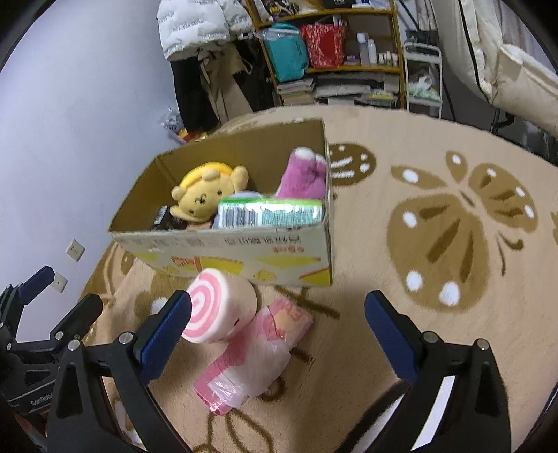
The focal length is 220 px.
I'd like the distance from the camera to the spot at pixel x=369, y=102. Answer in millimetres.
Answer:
Looks like 910 millimetres.
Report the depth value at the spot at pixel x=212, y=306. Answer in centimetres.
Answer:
Roughly 17.1 centimetres.
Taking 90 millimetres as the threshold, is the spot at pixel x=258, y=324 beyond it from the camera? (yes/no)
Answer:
yes
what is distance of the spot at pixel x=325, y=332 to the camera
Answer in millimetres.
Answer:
185 millimetres, roughly.
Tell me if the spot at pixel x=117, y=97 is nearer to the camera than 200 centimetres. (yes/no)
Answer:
yes
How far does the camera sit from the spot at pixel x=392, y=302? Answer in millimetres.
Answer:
It's roughly 183 millimetres from the lens.
